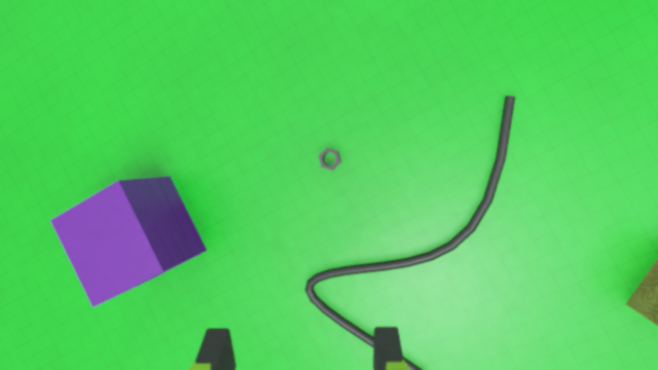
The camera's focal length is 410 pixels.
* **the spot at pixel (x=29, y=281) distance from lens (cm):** 31.3
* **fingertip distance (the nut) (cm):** 16.0
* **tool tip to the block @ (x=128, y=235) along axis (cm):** 11.5
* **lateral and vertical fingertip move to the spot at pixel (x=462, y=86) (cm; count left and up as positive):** -8.5, 3.1
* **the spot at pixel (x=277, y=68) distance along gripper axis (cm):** 19.2
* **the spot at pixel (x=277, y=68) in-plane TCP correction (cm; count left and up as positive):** 2.9, 3.7
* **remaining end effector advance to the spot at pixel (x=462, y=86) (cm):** 16.7
